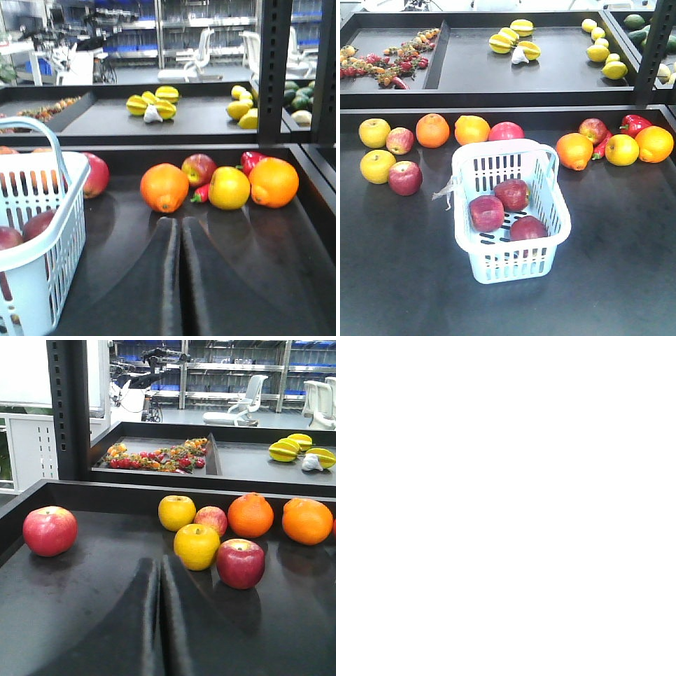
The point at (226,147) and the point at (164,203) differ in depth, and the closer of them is the point at (164,203).
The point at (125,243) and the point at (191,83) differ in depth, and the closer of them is the point at (125,243).
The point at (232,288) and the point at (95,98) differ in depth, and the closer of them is the point at (232,288).
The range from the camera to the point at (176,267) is 102 mm.
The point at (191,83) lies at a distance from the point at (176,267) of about 1499 mm.
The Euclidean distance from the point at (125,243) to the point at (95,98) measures 1135 mm.
